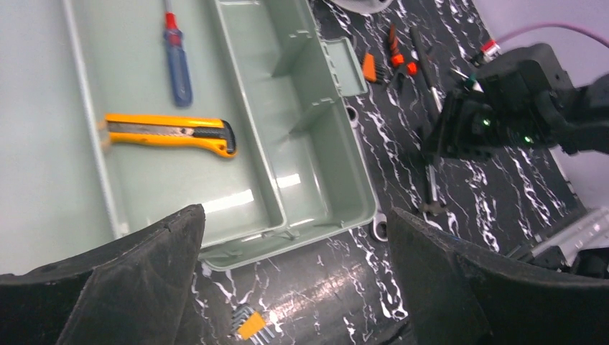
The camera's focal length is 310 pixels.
**Question:** Exercise: find the lateral displacement from the fingertips to the orange utility knife seen at (x=169, y=131). (in inches) Leave out the unit. Positive means left.
**Answer:** 4.8

**Question:** Should the TCP slide left or right to align with the blue-and-red screwdriver seen at (x=176, y=65)?
**Answer:** left

**Question:** Would the gripper still be short of the blue-and-red screwdriver seen at (x=176, y=65) after advancing 4 inches in the direction it points? (Y/N)
**Answer:** Y

**Question:** Estimate how much forward motion is left before the fingertips draw even with the orange utility knife seen at (x=169, y=131). (in inches) Leave out the unit.
**Answer:** 5.5

